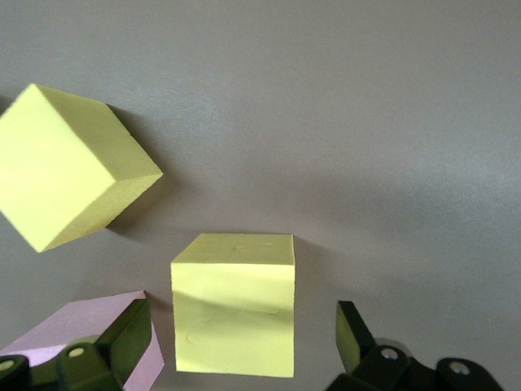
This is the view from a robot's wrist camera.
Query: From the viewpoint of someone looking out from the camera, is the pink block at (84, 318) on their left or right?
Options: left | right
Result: left
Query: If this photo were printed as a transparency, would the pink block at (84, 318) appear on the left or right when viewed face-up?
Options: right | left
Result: left
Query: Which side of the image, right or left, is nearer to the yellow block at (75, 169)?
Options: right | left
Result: left
